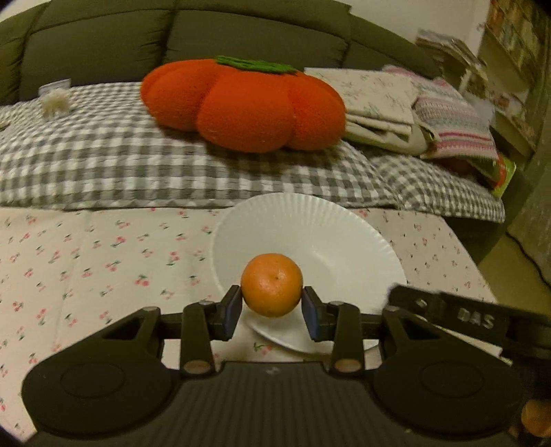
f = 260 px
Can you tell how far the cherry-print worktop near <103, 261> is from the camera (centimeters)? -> 23.1
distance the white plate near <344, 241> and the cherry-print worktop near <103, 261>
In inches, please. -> 11.1
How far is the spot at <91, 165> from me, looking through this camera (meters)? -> 0.268
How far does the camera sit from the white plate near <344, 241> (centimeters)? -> 30.8
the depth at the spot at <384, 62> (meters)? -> 0.740
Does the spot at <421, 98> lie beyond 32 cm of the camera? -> Yep
